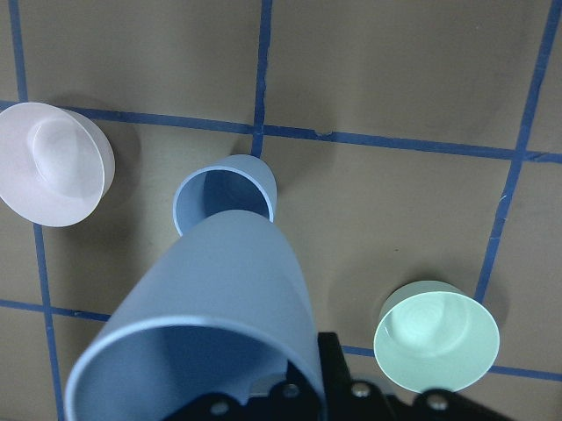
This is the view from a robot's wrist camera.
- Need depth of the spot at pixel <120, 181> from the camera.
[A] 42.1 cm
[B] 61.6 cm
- [A]
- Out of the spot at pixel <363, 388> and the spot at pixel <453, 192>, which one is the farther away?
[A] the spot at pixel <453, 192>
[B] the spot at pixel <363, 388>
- [A]
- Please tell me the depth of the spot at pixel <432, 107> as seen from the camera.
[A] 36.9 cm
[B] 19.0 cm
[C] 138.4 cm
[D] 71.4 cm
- [A]
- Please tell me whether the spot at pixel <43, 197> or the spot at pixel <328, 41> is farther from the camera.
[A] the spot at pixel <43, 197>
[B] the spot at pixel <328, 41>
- [A]
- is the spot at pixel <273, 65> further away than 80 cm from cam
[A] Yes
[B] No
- [B]
